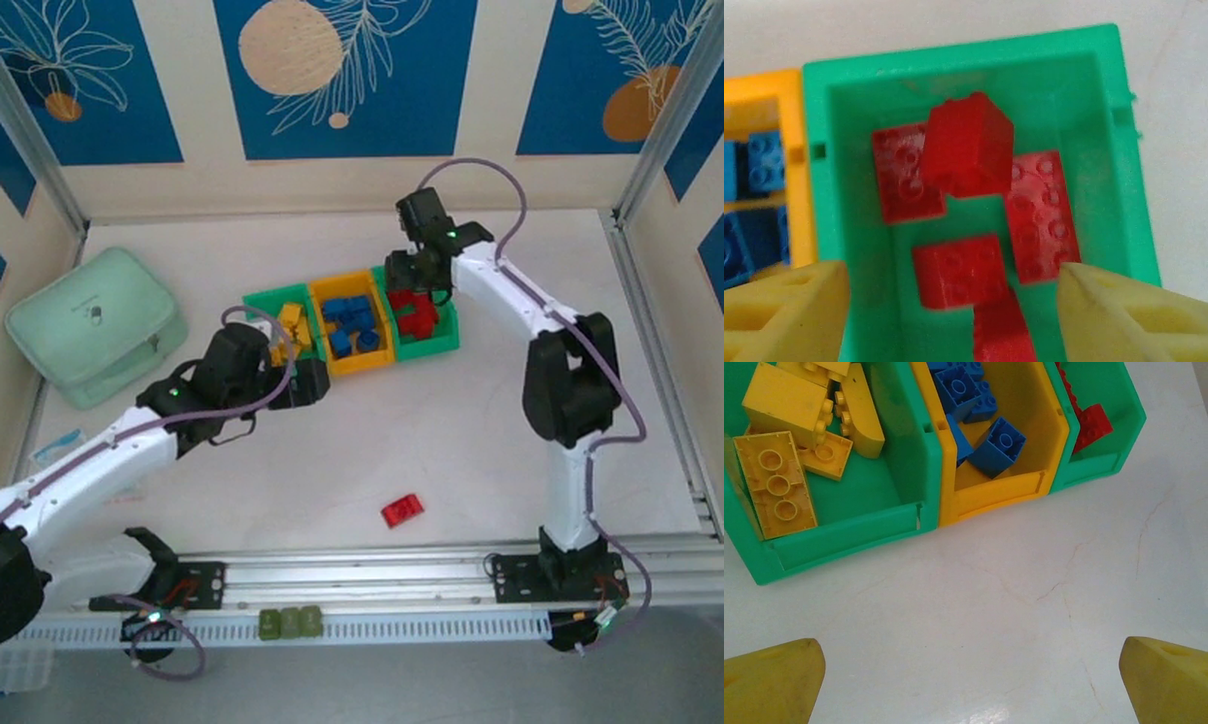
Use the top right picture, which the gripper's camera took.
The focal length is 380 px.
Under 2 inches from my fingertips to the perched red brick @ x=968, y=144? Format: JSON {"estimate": false}
